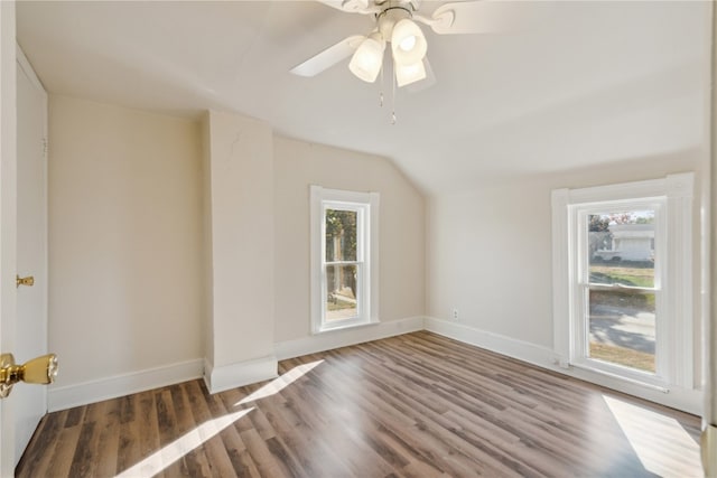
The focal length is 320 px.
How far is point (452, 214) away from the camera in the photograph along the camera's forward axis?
4.26 meters

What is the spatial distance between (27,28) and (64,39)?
144 mm

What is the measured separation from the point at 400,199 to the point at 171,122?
278cm

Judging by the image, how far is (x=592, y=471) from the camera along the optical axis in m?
1.80

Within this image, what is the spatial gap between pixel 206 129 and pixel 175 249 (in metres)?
1.11

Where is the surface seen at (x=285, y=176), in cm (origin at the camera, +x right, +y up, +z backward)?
(-80, 68, -349)

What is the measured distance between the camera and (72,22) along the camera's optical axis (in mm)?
1665

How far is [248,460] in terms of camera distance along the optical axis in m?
1.92

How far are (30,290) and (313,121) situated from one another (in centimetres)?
240

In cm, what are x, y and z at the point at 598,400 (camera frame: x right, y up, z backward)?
(194, -130, -259)

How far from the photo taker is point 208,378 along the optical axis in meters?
2.78

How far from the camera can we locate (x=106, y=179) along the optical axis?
264 cm

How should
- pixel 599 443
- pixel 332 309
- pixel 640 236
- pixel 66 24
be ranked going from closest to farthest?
pixel 66 24
pixel 599 443
pixel 640 236
pixel 332 309

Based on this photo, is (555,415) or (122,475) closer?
(122,475)

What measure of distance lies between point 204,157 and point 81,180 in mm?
925

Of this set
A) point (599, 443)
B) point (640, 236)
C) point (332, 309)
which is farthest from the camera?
point (332, 309)

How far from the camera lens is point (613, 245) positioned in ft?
9.48

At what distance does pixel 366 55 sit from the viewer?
1.43 metres

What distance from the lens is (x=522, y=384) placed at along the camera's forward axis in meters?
2.86

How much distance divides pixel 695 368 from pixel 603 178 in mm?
1617

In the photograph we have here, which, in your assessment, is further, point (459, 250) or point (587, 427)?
point (459, 250)

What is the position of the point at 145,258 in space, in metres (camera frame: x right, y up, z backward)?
(-1.85, -0.17, -2.79)

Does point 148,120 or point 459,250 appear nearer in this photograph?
point 148,120
